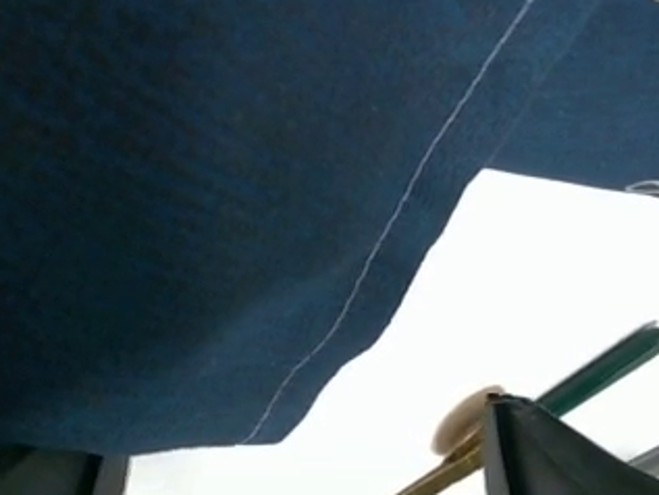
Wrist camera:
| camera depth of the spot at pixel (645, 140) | 9.0 in |
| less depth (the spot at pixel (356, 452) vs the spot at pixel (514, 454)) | the spot at pixel (514, 454) |
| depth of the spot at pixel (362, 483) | 12.6 in |
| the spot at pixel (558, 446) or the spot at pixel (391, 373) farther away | the spot at pixel (391, 373) |
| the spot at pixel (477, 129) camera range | 6.7 in |
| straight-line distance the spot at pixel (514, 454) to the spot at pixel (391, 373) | 5.8 in |
